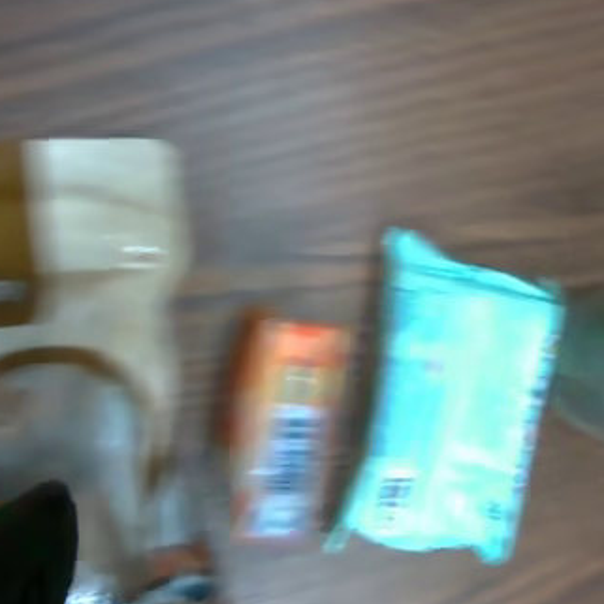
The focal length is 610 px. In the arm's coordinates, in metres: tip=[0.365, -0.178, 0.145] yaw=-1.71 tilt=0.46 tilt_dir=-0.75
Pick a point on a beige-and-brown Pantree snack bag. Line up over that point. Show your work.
Beige-and-brown Pantree snack bag: at (0, 247)
Spot straight below the gripper: (260, 379)
Gap right in the picture ≈ -0.079 m
Gap up in the picture ≈ 0.040 m
Picture right, in the arm's axes = (cos(yaw), sin(yaw)) = (cos(-1.71), sin(-1.71)) = (-0.139, -0.990)
Picture up, in the arm's axes = (-sin(yaw), cos(yaw)) = (0.990, -0.139)
Move = gap right × picture right + gap up × picture up = -0.079 × (-0.139, -0.990) + 0.040 × (0.990, -0.139) = (0.051, 0.073) m
Goal = tip + move = (0.365, -0.178) + (0.051, 0.073) = (0.416, -0.105) m
Length of the move = √(0.051² + 0.073²) = 0.089 m
Lined up already (within 0.02 m)? 0.089 ≥ 0.02, so no
